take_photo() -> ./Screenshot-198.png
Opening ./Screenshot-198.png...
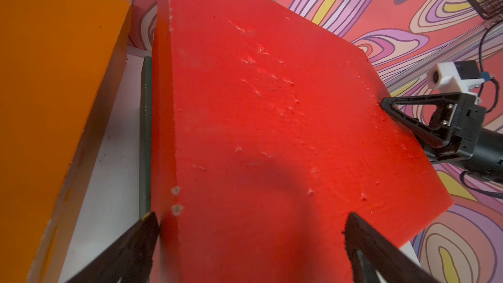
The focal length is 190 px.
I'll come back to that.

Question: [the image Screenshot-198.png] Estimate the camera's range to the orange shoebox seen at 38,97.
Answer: approximately 6.4 inches

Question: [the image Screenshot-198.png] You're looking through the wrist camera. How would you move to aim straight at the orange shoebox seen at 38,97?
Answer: 7.2 inches left, then 1.1 inches up

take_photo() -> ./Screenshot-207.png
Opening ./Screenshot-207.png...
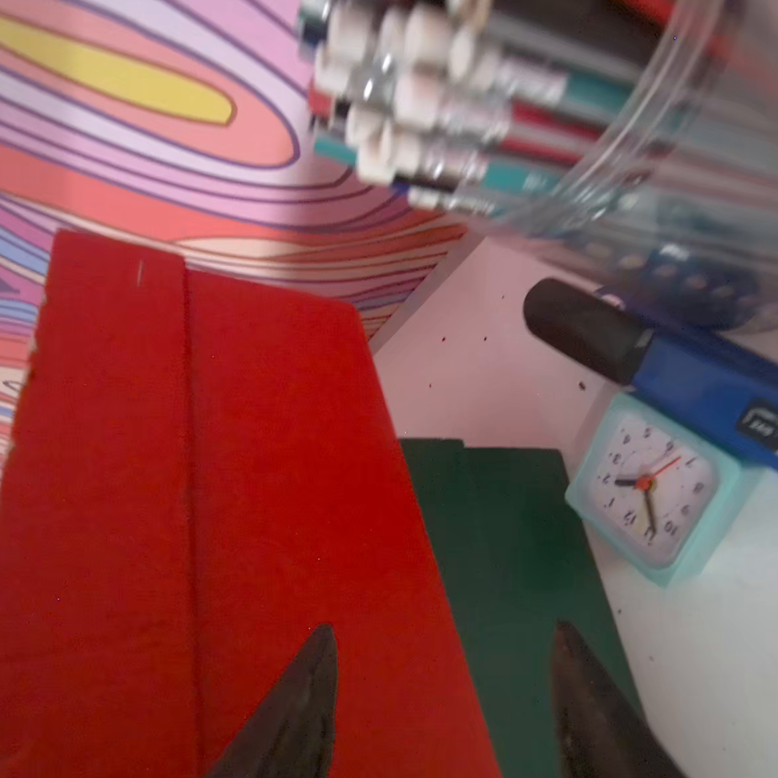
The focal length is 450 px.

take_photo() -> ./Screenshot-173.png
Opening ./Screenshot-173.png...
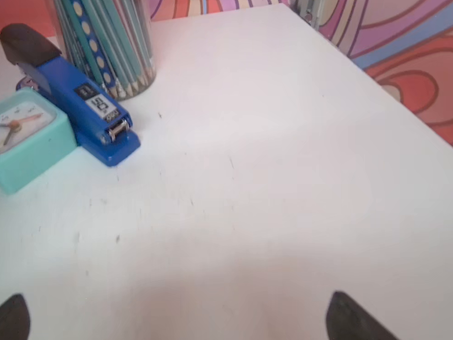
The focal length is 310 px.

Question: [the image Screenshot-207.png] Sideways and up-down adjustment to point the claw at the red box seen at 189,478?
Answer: 3.2 inches left, then 0.1 inches up

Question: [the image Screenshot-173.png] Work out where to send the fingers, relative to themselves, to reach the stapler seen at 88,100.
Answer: 2.7 inches left, then 0.4 inches up, then 5.7 inches forward

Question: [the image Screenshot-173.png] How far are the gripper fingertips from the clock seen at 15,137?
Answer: approximately 6.8 inches

